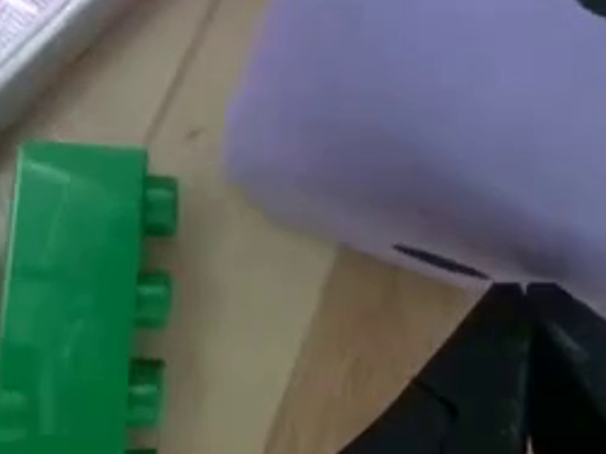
Camera distance of the green block located at <71, 307>? No need to be exact.
130 mm
depth from camera for pixel <281, 136>
No need to be exact.
99 mm
Let me know the depth of pixel <500, 42>. No need to be exact.
89 mm
Check if pixel <534, 49> is closer to camera than pixel <457, 421>.
No
